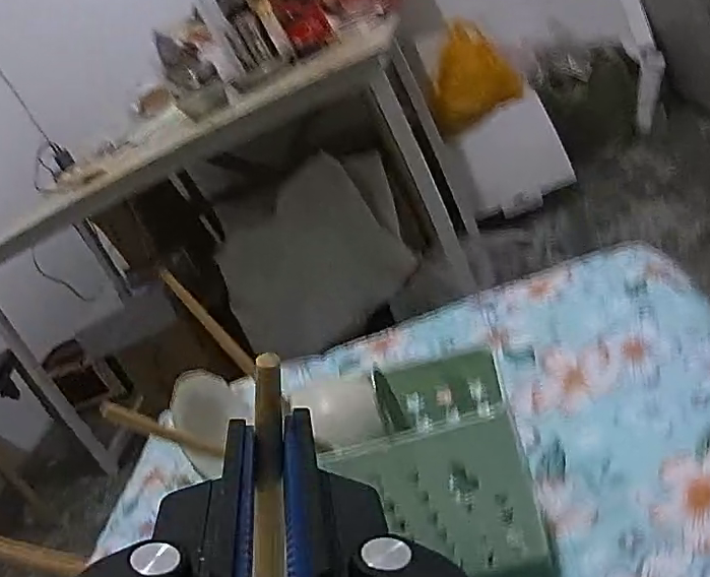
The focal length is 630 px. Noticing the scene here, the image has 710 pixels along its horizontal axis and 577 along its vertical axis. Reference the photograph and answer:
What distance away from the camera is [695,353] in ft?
1.361

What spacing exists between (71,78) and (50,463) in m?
1.597

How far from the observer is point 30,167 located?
2.403 meters

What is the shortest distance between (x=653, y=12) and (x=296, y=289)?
158.9cm

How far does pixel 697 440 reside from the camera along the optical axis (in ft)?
1.140

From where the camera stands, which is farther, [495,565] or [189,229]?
[189,229]

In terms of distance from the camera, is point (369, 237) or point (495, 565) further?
point (369, 237)

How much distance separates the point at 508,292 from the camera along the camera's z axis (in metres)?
0.590

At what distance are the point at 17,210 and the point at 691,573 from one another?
254.8cm

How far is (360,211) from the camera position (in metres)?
1.711

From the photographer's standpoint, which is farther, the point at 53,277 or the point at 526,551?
the point at 53,277

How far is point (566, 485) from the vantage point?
1.242 ft

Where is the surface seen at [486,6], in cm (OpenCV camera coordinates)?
(50.4, -101.4, 209.0)

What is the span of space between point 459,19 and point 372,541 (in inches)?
85.09

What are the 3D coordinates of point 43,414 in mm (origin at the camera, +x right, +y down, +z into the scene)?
(-1144, 477, 2087)

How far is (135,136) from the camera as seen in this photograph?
5.829 ft

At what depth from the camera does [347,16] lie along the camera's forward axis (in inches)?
67.22

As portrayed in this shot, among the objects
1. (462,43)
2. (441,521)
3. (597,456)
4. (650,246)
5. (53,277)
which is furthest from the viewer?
(53,277)

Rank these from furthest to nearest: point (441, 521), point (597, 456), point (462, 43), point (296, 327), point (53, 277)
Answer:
point (53, 277)
point (462, 43)
point (296, 327)
point (597, 456)
point (441, 521)

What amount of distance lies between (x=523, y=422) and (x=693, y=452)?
12.9 cm

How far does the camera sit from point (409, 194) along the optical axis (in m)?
1.816

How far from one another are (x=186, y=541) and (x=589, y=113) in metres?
2.065

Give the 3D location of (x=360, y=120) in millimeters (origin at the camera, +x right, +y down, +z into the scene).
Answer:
(24, -541, 1978)
